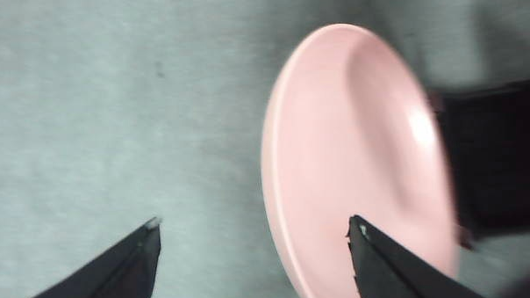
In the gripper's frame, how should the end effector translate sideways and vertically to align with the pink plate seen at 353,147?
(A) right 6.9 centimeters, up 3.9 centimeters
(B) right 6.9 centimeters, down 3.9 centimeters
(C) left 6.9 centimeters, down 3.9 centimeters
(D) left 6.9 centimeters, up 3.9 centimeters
B

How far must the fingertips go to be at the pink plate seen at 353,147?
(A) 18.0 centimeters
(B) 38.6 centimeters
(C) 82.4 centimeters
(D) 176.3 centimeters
A

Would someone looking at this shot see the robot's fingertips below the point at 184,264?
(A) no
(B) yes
A

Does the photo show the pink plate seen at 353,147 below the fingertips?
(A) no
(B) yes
A

